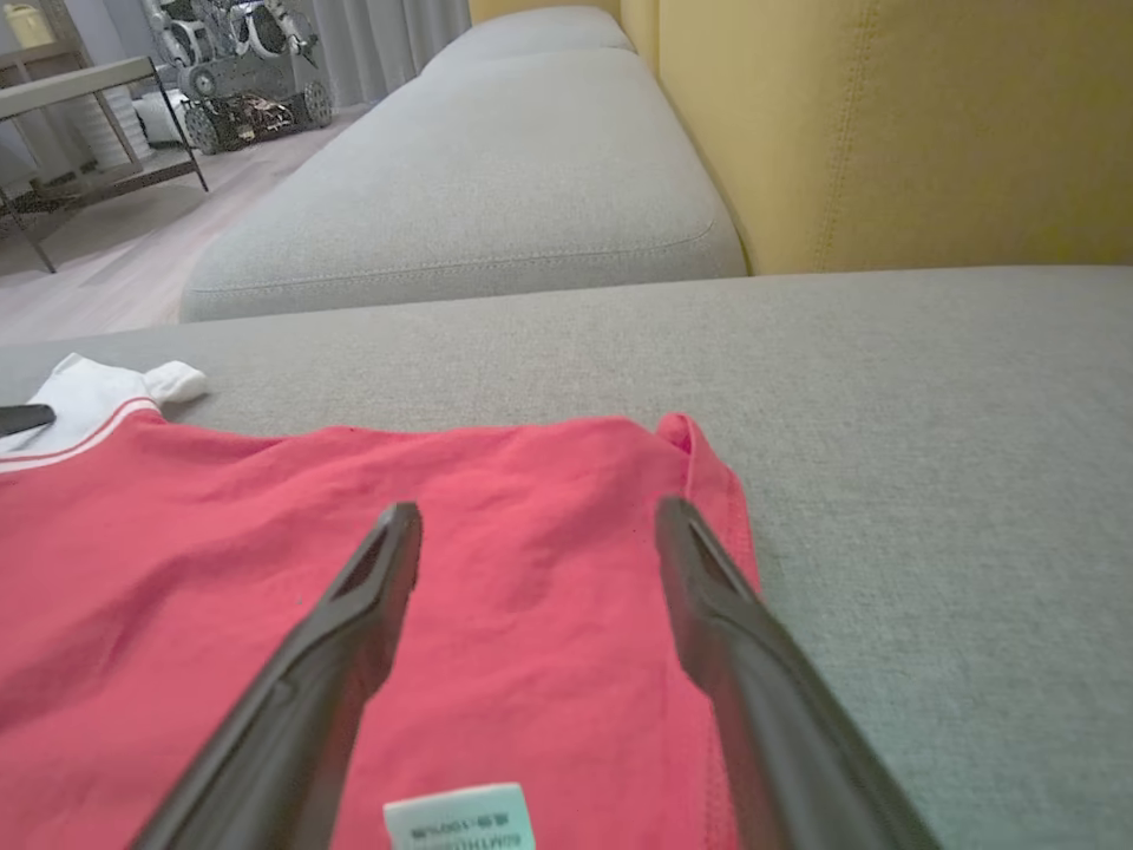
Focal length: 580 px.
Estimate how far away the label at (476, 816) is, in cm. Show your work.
Real size ≈ 2.6 cm
Edges: (384, 816), (528, 816)
Apparent size = 528 - 384 = 144 px
Depth = focal length * real size / apparent size = 580 * 2.6 / 144 = 10.5 cm
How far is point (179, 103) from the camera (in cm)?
274.2
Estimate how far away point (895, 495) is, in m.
0.193
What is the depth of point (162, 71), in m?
2.814
